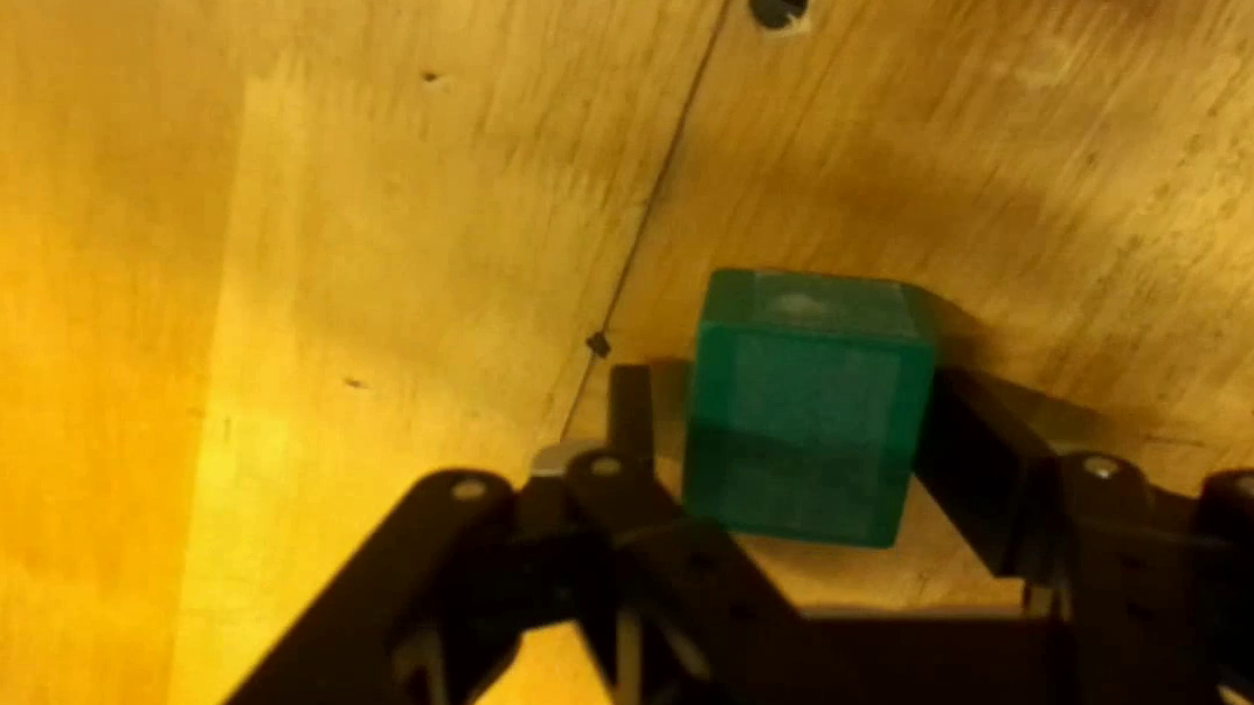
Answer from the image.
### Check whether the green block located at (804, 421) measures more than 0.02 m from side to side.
yes

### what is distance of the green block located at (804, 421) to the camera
0.142 m, roughly.

